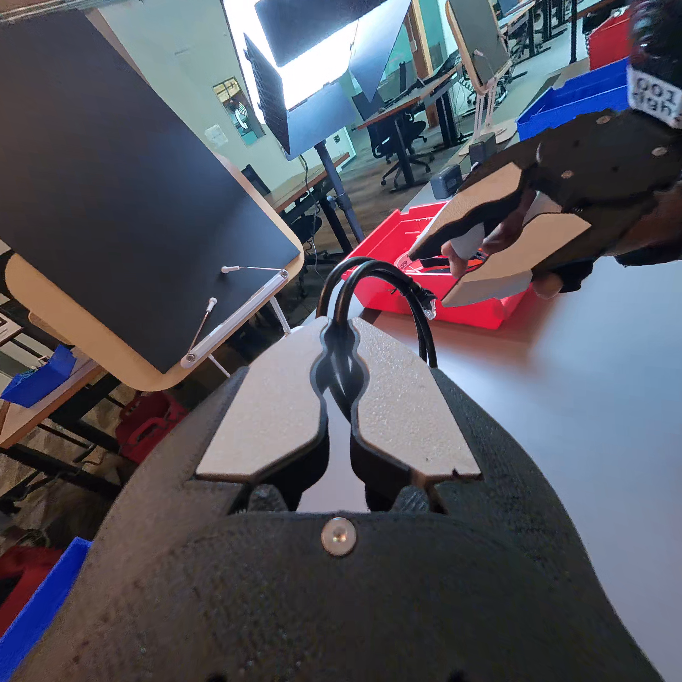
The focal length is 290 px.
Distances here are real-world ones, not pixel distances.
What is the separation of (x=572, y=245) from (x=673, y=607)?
0.783 feet

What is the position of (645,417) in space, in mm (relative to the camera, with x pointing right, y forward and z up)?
(274, 257, -69)

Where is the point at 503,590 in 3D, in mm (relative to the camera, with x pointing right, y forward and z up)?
(25, 44, -38)

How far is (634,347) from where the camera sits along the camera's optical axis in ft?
0.993

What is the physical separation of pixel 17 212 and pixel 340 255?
2.549 meters

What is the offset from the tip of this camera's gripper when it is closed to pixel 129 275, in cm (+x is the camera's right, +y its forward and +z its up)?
(-28.6, 24.3, 7.9)

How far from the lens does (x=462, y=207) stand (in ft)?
0.684

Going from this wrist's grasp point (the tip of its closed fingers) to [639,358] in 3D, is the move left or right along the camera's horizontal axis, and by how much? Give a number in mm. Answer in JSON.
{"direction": "right", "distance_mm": 306}

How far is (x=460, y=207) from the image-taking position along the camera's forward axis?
0.685 ft

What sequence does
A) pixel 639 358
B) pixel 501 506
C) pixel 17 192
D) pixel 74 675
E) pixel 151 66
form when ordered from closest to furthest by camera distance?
pixel 74 675, pixel 501 506, pixel 639 358, pixel 17 192, pixel 151 66

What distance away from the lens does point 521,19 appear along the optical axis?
3.978 metres

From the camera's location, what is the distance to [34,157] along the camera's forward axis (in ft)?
1.176

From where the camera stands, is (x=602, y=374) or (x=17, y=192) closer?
(x=602, y=374)

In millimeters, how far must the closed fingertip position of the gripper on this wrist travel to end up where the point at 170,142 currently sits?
479

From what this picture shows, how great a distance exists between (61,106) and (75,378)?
1278 millimetres

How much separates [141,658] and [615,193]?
0.851 feet

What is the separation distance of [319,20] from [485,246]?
344 millimetres

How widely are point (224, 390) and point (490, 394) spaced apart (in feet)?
1.092

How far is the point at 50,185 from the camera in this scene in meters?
0.361

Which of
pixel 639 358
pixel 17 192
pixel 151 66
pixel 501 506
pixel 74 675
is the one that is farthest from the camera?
pixel 151 66

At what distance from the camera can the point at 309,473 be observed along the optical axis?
0.237 ft

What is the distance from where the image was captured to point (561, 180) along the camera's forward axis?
0.182 metres

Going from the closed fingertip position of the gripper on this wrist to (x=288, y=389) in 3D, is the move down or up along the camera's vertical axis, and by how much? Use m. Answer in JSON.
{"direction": "down", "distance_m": 0.024}

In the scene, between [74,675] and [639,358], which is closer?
[74,675]

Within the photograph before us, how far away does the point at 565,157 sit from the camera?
184 mm

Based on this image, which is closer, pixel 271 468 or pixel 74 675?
pixel 74 675

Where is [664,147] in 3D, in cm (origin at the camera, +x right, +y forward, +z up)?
(18.4, 16.2, 11.0)
